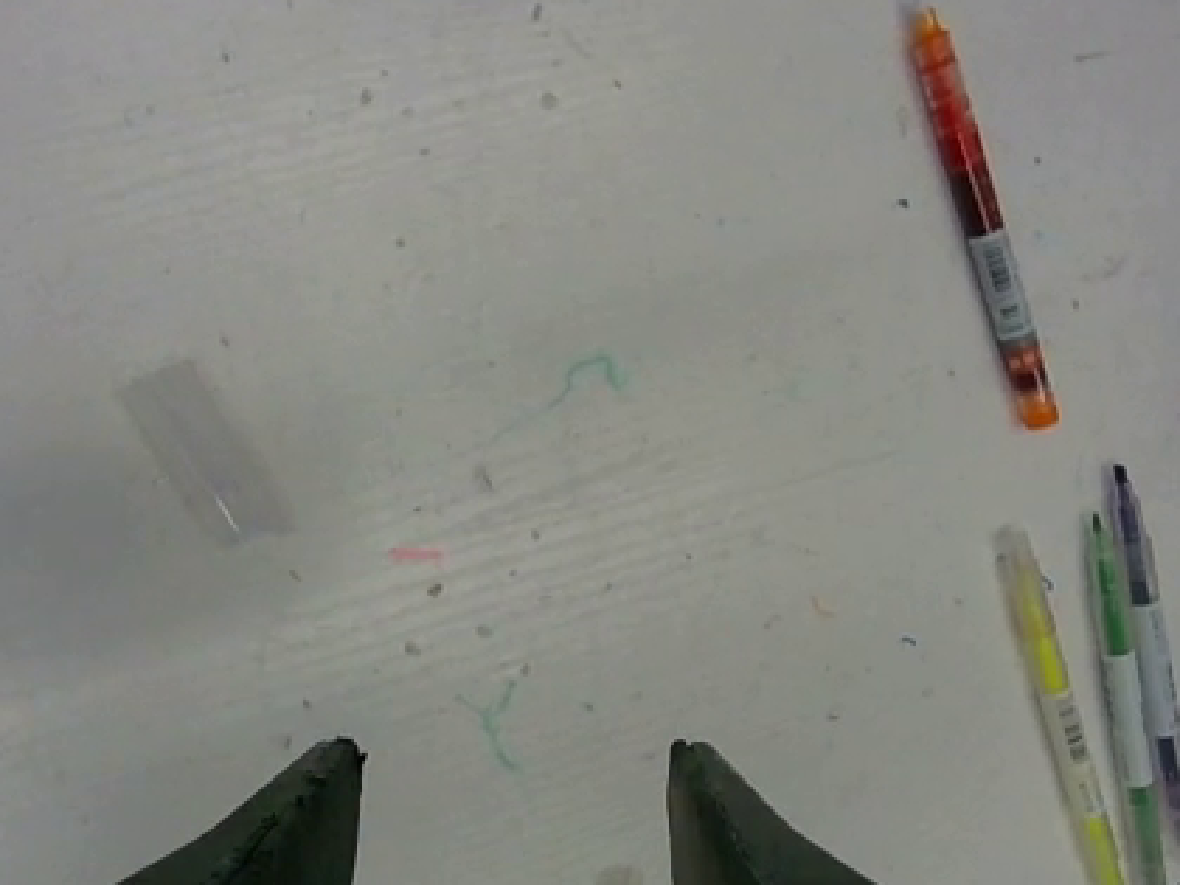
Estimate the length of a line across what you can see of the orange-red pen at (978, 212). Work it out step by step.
Physical size ≈ 11.7 cm
Endpoints: (919, 4), (1040, 428)
Size in pixels = √((1040 - 919)² + (428 - 4)²) = 441 px
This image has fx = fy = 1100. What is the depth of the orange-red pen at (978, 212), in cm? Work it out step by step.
Depth = focal length × physical size / size in pixels = 1100 × 11.7 / 441 = 29.2 cm
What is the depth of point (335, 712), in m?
0.262
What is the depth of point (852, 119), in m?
0.277
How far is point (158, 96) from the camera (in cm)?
22.2
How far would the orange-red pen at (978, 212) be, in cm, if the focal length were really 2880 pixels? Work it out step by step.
Depth = focal length × physical size / size in pixels = 2880 × 11.7 / 441 = 76.4 cm
